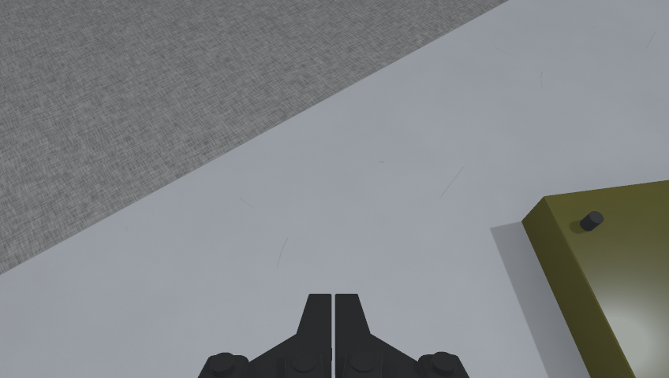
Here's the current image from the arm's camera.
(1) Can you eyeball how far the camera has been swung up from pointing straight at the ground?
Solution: approximately 32°
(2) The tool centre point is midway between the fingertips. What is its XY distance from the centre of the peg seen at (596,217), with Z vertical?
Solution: approximately 12.7 cm
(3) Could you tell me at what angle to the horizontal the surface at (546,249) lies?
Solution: approximately 90°
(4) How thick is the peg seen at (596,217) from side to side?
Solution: approximately 0.6 cm
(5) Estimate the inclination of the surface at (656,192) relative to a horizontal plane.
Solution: approximately 0°
